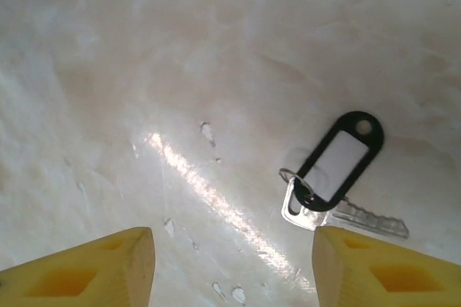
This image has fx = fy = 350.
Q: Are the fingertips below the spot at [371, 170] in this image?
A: Yes
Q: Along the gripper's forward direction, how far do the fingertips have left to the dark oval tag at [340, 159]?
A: About 5.8 centimeters
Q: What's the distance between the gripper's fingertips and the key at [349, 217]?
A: About 8.0 centimeters
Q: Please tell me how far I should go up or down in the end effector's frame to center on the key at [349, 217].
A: Down: 3.6 centimeters
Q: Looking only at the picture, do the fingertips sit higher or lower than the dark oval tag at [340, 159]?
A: Lower
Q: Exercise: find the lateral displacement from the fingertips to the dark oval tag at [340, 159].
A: Right: 4.7 centimeters
